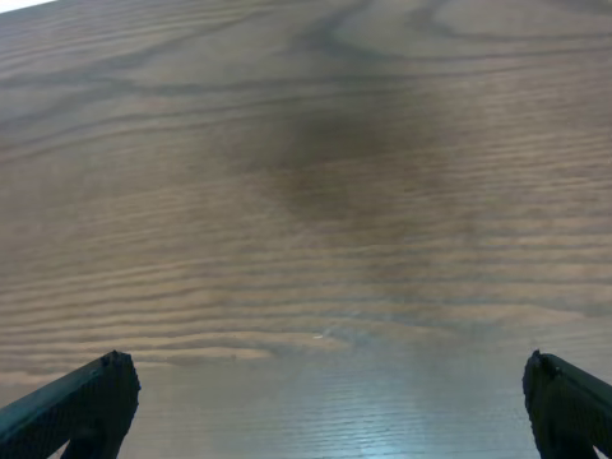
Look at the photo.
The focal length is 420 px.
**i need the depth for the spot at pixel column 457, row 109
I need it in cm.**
31.2 cm.

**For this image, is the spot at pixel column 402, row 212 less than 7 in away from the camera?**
No.

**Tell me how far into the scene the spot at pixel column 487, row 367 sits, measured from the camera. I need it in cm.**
27.6 cm.

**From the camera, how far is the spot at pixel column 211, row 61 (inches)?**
14.1 in.

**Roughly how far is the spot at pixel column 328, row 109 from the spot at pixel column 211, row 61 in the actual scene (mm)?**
114 mm.

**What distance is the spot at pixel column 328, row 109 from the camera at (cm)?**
33.1 cm.

